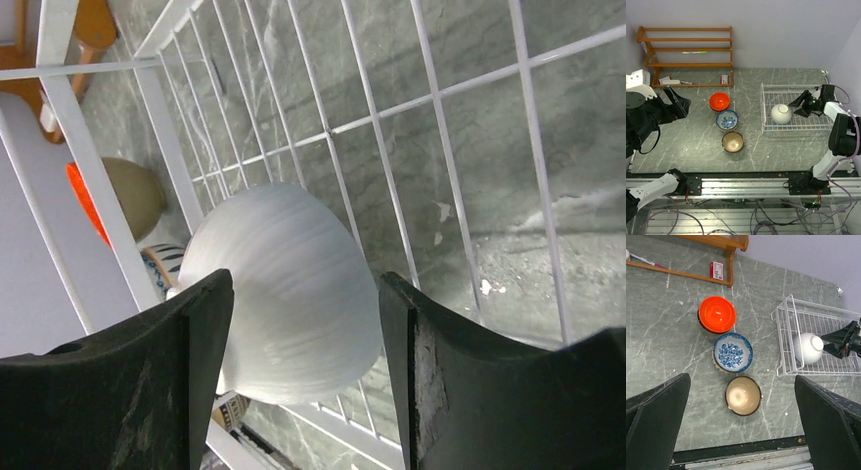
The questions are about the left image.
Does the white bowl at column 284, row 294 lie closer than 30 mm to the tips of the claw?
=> yes
